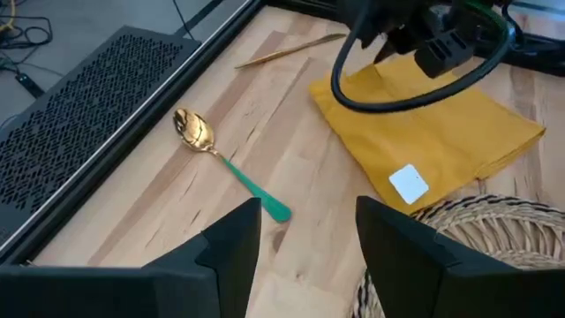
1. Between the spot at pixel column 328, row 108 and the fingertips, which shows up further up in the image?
In the image, the spot at pixel column 328, row 108 appears further up.
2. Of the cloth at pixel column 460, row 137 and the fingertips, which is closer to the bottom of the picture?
The fingertips are nearer the bottom of the picture than the cloth at pixel column 460, row 137.
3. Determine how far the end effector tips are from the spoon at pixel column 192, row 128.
It measures 11.4 in.
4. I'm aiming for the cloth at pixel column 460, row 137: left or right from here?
right
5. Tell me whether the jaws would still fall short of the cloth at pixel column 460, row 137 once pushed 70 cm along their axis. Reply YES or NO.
NO
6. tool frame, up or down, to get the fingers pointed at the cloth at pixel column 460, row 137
In the gripper frame, the vertical direction toward the cloth at pixel column 460, row 137 is down.
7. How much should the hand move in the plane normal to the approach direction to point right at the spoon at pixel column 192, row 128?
The gripper should go 5.0 in to the left and 1.1 in down.
